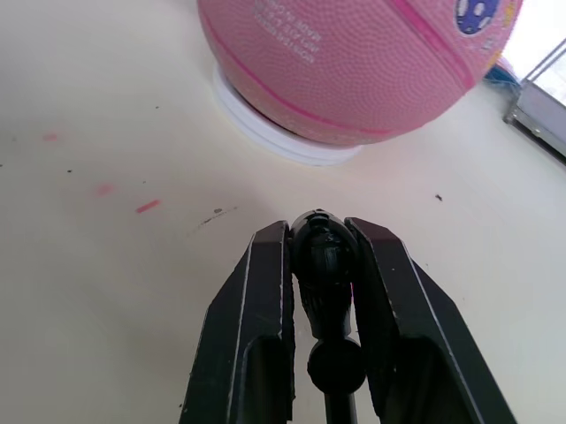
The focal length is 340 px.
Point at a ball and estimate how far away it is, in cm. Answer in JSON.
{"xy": [352, 72], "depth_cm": 15.5}
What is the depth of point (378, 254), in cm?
7.4
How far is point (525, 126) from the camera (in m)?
0.502
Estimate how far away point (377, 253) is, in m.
0.074
